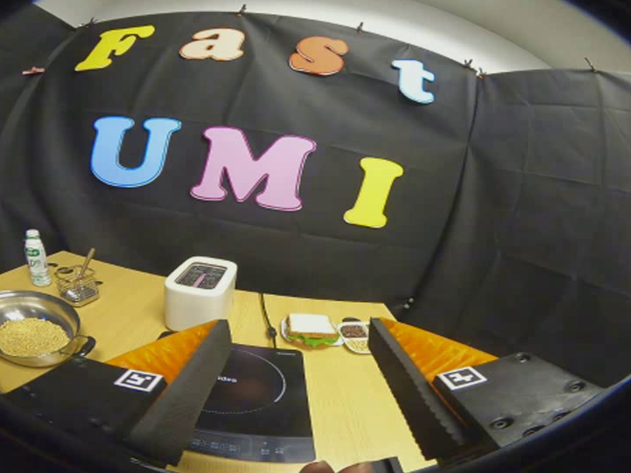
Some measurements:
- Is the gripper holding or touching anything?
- No, its jaws are open and there is nothing between them being held.
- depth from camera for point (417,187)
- ~87.4 cm
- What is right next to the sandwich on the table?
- A small dish of beans is right next to the sandwich.
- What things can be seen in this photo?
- A metal pan of yellowish beans, a white bottle, a small container with a utensil, a white box-shaped appliance, a black cooktop, a sandwich, a small dish of beans and colourful letters are in view.
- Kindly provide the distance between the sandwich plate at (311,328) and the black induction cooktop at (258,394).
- ~23.6 cm
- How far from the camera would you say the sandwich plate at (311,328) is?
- ~55.1 cm
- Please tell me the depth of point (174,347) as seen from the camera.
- ~10.0 cm
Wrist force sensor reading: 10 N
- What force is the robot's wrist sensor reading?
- 10 N
